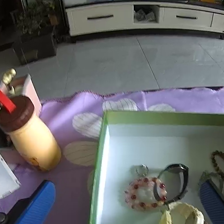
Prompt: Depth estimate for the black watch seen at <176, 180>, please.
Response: about 0.272 metres

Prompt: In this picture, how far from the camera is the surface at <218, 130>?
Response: about 0.303 metres

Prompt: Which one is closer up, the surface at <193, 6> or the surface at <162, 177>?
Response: the surface at <162, 177>

